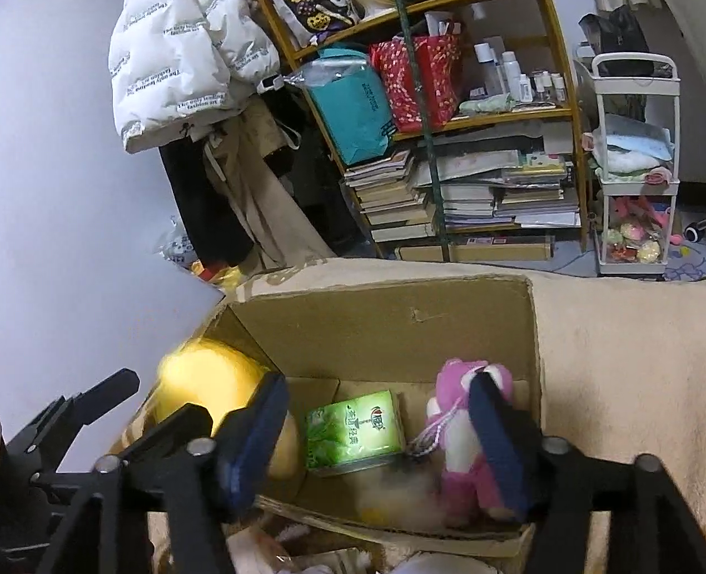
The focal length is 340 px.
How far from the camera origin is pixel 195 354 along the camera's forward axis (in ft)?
0.644

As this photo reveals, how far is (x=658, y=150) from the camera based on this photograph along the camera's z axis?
472mm

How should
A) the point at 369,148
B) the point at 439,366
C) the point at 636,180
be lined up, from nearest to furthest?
the point at 439,366
the point at 636,180
the point at 369,148

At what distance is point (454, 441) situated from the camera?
0.190 meters

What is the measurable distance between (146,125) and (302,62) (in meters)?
0.458

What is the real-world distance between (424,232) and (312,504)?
2.903 feet

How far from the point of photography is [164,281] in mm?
1115

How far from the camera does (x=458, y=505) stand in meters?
0.174

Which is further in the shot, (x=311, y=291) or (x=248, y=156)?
(x=248, y=156)

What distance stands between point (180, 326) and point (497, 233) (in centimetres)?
116.0

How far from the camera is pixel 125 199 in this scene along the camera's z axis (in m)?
0.959

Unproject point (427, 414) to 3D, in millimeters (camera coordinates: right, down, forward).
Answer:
(53, 92, 232)

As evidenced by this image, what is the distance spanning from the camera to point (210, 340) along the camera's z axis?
0.873 feet

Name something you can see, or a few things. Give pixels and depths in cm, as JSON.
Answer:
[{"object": "pink plush", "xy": [463, 433], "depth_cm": 18.7}]

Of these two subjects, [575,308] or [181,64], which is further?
[181,64]

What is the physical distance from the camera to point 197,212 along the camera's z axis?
0.947m

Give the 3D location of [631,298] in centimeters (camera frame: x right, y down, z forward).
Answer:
(26.0, 1.0, 24.4)

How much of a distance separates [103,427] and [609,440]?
4.551ft
